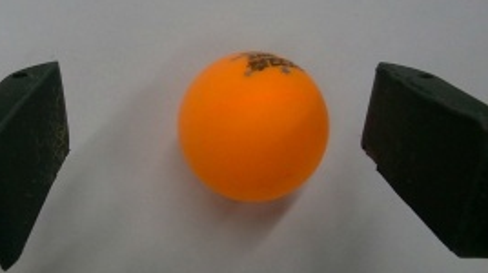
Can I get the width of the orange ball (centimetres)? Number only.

3.7

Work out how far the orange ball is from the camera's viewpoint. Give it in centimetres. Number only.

9.1

